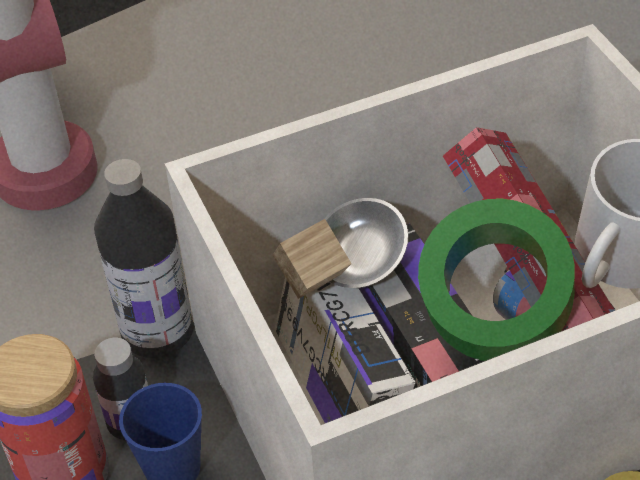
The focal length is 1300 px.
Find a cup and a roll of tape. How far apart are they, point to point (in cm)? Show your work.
Cup: pixel (162, 427), depth ≈ 111.1 cm
Roll of tape: pixel (496, 230), depth ≈ 98.9 cm
Gap across the image ≈ 31.6 cm
Depth gap = 111.1 − 98.9 = 12.2 cm
Distance = √(gap across the image² + depth gap²) = √(31.6² + 12.2²) = 33.9 cm
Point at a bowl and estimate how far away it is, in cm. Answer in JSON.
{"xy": [368, 240], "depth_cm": 112.5}
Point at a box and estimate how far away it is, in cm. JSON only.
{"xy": [340, 350], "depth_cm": 107.0}
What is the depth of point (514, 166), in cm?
105.5
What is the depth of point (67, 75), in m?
1.48
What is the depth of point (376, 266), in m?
1.11
